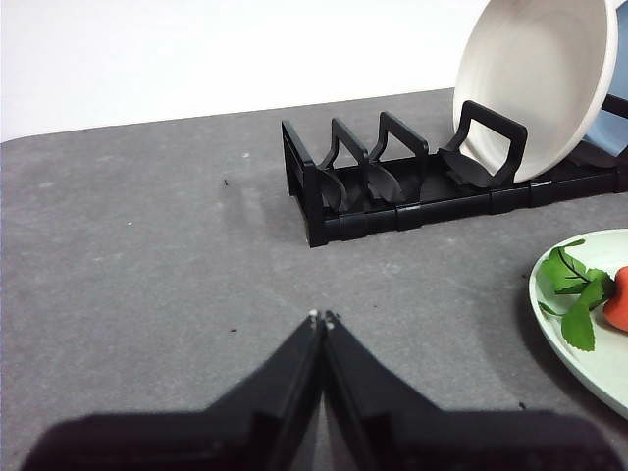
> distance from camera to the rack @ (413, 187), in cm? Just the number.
45.1
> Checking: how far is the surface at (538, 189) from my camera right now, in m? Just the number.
0.417
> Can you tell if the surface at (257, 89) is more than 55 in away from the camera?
no
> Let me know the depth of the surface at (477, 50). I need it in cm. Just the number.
48.3
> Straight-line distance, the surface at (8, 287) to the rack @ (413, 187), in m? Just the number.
0.366
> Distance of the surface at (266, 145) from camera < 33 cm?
no
